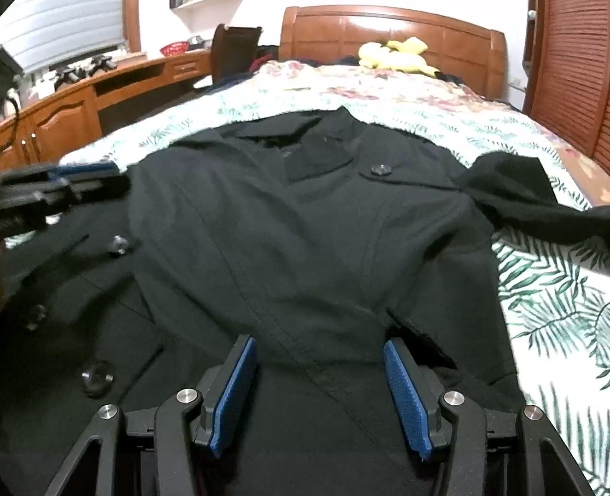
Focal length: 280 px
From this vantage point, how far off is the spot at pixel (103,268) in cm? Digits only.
18.5

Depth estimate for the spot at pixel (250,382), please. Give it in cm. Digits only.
10.4

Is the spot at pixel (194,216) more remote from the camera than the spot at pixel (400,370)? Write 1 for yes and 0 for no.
1

